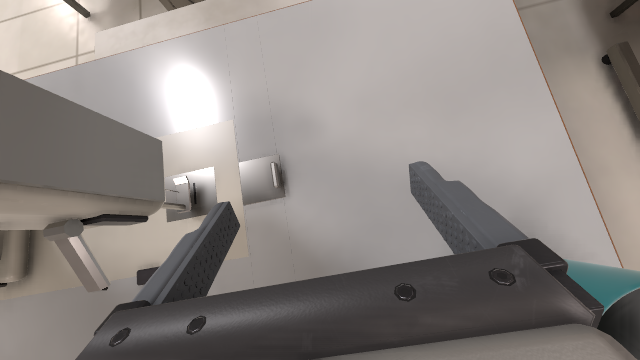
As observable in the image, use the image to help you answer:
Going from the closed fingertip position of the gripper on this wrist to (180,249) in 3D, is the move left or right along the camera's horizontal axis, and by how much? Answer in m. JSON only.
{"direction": "left", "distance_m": 0.065}

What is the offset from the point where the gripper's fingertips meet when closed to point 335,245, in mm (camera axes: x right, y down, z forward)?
(18, 65, 128)

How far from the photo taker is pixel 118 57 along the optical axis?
14.66 inches

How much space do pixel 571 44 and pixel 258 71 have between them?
139.6 cm

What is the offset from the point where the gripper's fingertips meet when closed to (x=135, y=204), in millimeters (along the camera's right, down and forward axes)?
(-140, 8, 34)

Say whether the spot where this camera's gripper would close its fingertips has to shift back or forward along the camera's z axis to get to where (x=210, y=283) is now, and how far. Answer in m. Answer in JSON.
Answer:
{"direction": "back", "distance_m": 0.035}

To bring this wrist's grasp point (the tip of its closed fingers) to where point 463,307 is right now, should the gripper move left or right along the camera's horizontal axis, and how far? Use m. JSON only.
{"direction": "right", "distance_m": 0.029}

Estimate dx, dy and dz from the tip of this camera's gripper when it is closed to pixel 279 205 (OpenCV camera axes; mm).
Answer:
(-49, 21, 145)

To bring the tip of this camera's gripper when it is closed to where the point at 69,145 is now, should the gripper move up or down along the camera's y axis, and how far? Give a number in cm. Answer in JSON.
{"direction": "up", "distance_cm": 3.0}

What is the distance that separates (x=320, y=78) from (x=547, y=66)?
1230 millimetres

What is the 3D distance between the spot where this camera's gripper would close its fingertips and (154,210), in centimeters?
15.0

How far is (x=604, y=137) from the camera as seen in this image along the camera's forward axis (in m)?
0.946

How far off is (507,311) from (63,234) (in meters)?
0.224

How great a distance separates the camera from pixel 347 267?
274 mm

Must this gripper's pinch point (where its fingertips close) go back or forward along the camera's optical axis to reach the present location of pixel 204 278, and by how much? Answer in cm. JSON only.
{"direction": "back", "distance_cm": 4.0}

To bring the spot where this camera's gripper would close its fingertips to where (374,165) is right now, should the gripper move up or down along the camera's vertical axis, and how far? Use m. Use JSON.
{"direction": "up", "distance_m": 0.028}

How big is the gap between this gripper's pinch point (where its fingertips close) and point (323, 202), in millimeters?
139

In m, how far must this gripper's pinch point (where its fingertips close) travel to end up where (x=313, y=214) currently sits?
0.141

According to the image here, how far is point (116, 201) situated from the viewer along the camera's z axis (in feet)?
0.560

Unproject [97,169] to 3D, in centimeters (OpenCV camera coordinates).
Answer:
(-14.1, -0.7, 15.5)
